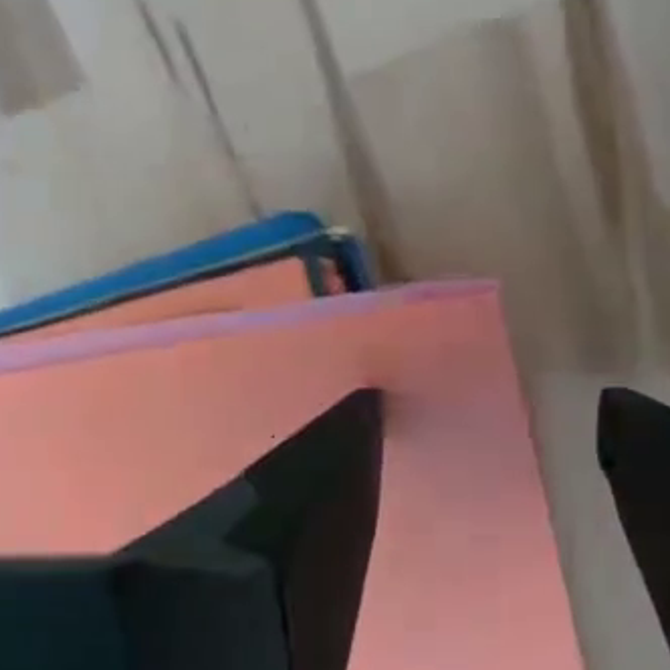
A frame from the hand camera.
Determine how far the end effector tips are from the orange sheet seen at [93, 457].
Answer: About 77 millimetres from the orange sheet seen at [93, 457].
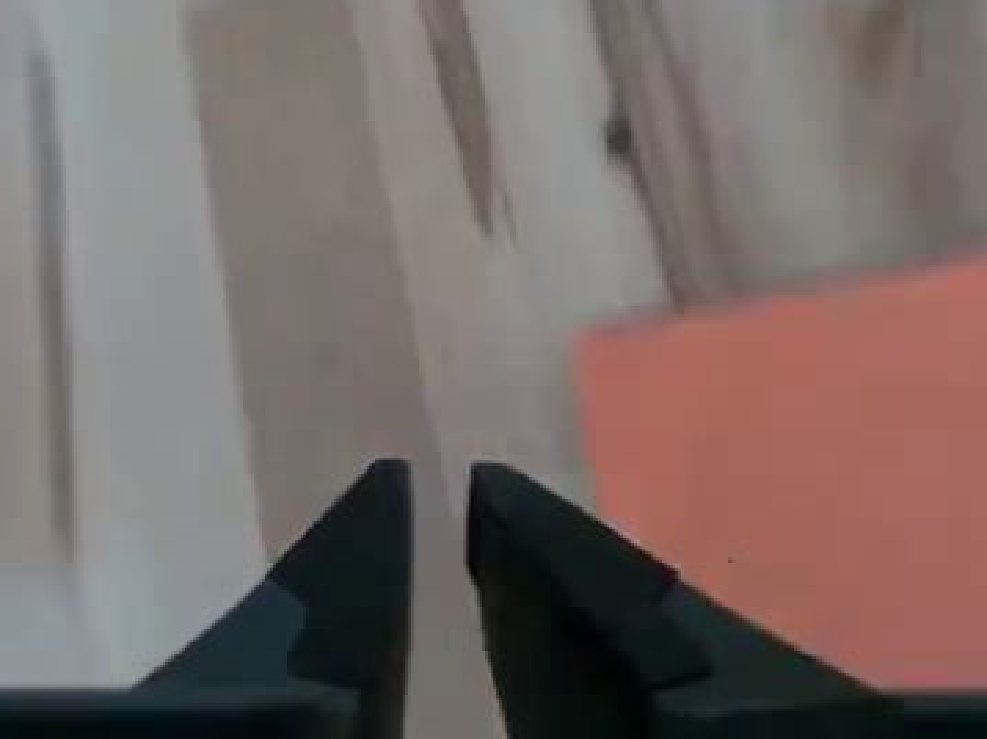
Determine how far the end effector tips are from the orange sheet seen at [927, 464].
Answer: About 94 millimetres from the orange sheet seen at [927, 464].
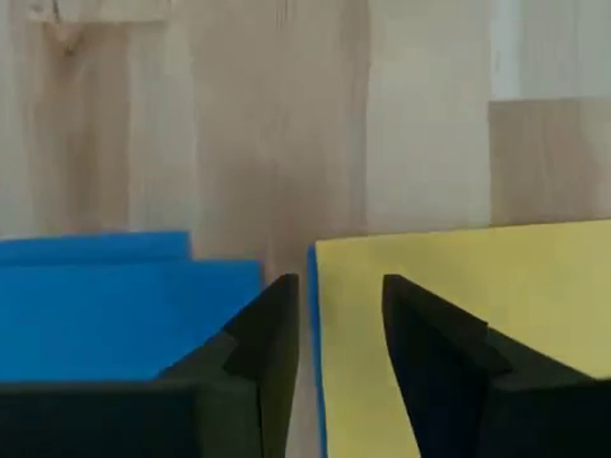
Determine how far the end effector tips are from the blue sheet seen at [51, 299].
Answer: About 79 millimetres from the blue sheet seen at [51, 299].
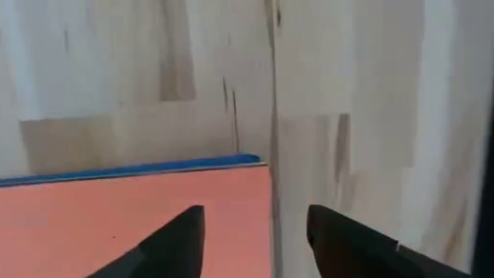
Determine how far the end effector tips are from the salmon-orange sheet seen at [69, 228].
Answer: About 109 millimetres from the salmon-orange sheet seen at [69, 228].
